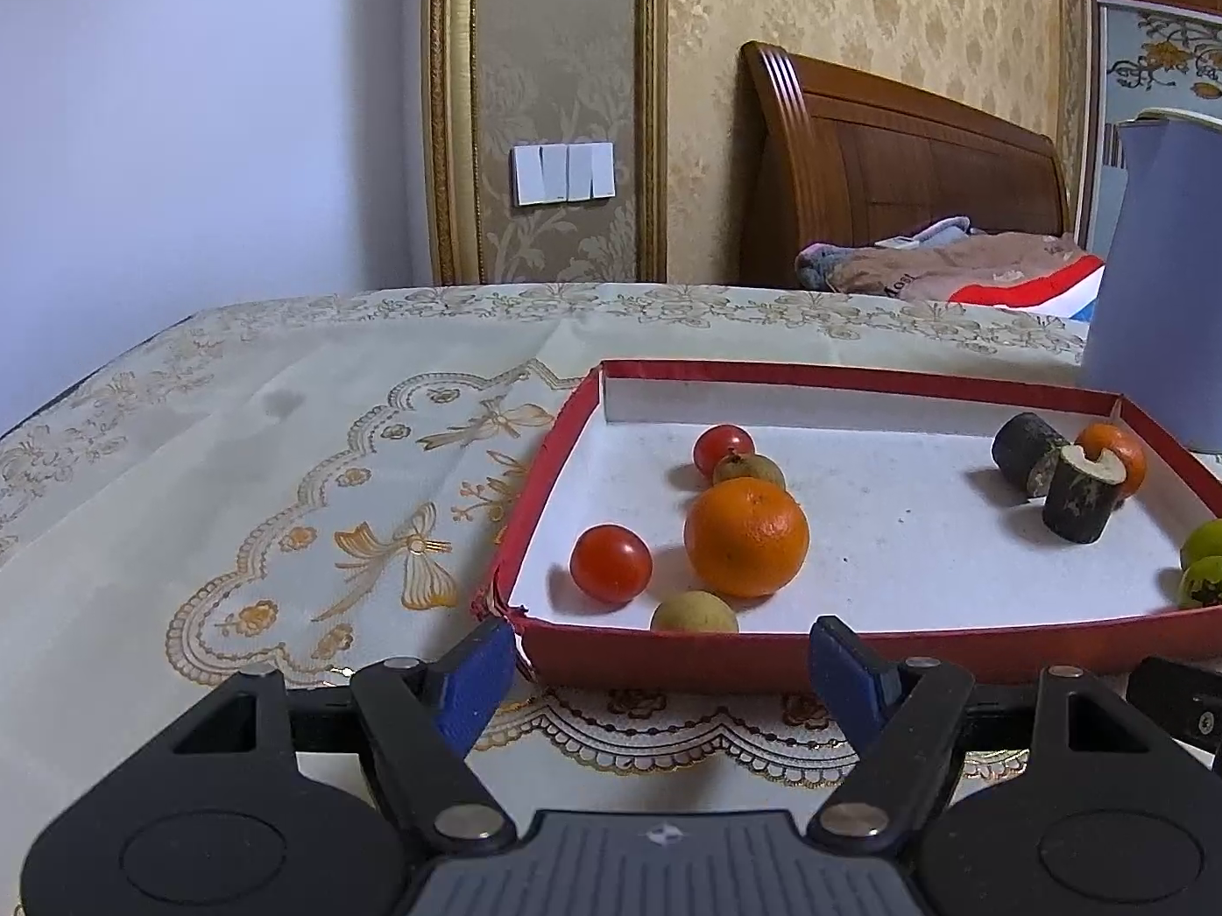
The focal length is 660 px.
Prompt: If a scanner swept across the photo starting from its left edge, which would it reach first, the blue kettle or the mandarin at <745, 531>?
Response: the mandarin

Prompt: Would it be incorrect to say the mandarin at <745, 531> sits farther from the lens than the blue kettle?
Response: yes

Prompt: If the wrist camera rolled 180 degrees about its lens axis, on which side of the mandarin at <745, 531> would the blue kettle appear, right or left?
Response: left

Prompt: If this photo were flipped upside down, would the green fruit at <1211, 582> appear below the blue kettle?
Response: no

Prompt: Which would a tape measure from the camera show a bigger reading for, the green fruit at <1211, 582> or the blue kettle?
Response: the blue kettle

